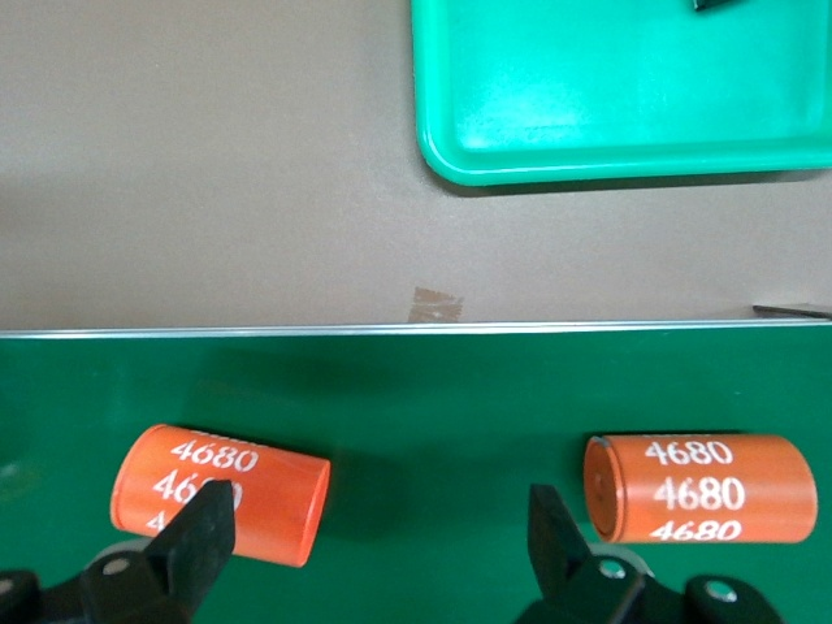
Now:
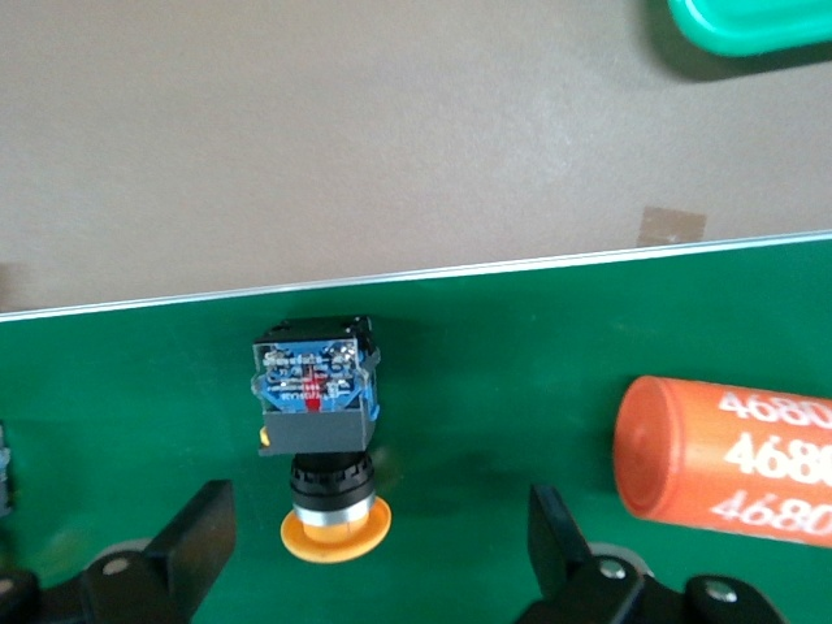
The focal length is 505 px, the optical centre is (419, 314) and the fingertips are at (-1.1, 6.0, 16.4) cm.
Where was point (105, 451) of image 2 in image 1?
out of view
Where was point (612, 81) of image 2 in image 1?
[392, 189]
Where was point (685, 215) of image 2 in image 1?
[447, 296]
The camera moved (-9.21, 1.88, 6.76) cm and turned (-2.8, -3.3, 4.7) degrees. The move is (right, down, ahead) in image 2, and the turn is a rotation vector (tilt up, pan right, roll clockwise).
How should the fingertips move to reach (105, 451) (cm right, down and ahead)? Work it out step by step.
In image 1: out of view, so can't triangulate
Depth by eye: about 19.6 cm
Right of the camera = (x - centre x) * depth / focal length = (105 - 419) * 19.6 / 505 = -12.2 cm
Down from the camera = (y - centre y) * depth / focal length = (451 - 314) * 19.6 / 505 = 5.3 cm
From the fingertips = (right, down, depth) - fingertips = (-12.2, 5.3, 19.6) - (-1.1, 6.0, 16.4) = (-11.1, -0.7, 3.2) cm
Between the fingers? no
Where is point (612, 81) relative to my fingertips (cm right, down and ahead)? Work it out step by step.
In image 1: (392, 189)
Lens distortion: small
Corrected for the turn = (392, 189) rotated by (2.8, 3.3, -4.7) degrees = (410, 164)
Parallax in x = 410 - 612 = -202 px
Pixels from centre = 410 - 419 = -9 px
Depth = (focal length * move right - pixels from centre * move ahead) / parallax = (505 * (-9.21) - (-9) * 6.76) / (-202) = (-4651.05 - (-60.84)) / (-202) = -4590.21 / (-202) = 22.7 cm
Right of the camera: about 8.8 cm
Down from the camera: about -10.6 cm
From the fingertips = (right, down, depth) - fingertips = (8.8, -10.6, 22.7) - (-1.1, 6.0, 16.4) = (9.9, -16.6, 6.3) cm
Between the fingers? no
